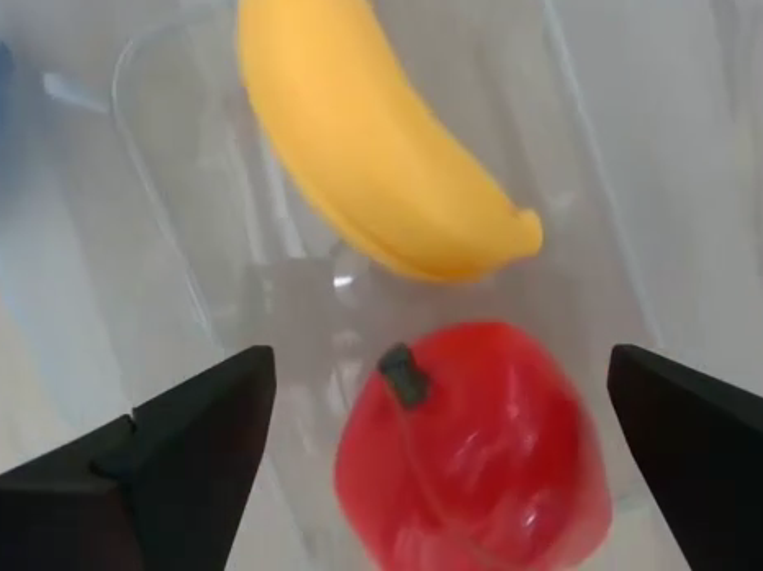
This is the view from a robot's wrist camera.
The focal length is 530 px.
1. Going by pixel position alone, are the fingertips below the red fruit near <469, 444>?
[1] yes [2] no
2
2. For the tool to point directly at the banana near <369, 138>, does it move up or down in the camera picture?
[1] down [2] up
2
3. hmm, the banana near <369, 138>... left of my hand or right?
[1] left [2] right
1
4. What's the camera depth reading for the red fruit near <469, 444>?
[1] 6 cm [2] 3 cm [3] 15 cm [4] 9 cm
4
